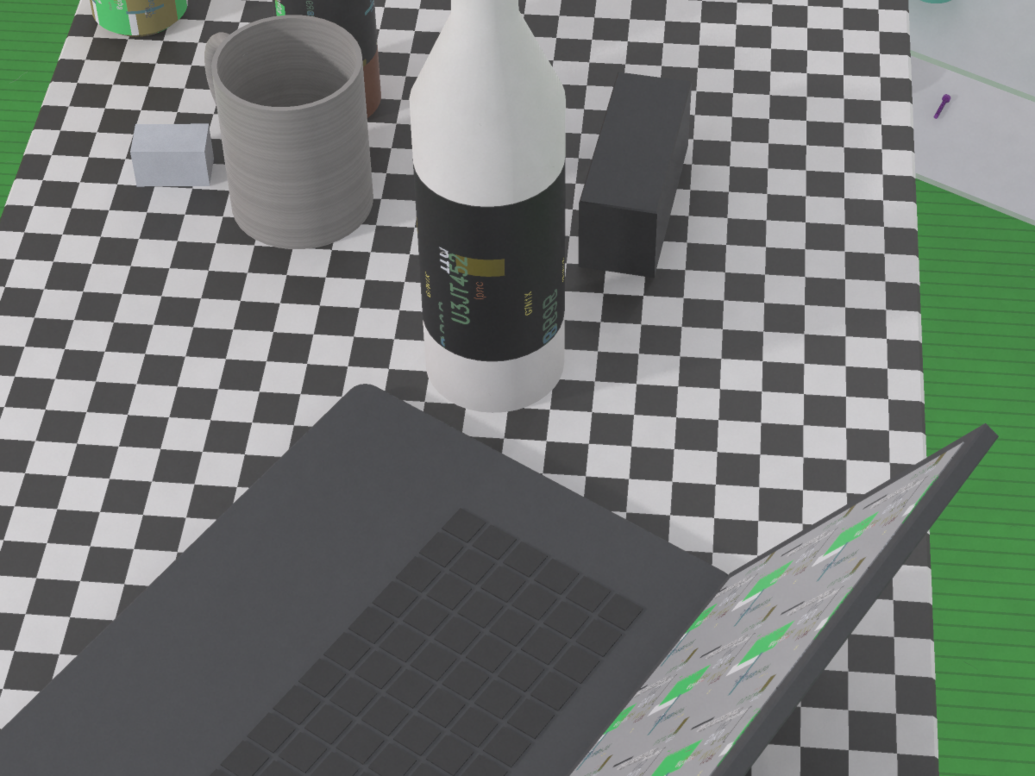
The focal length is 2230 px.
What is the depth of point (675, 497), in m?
1.151
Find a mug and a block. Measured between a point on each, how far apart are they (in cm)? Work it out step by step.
Mug: at (294, 149), depth ≈ 122.4 cm
Block: at (172, 154), depth ≈ 129.9 cm
Difference in the image plane ≈ 7.9 cm
Depth difference = 129.9 - 122.4 = 7.5 cm
Total distance = √(difference in the image plane² + depth difference²) = √(7.9² + 7.5²) = 10.9 cm
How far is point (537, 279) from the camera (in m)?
1.130
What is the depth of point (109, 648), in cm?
107.6
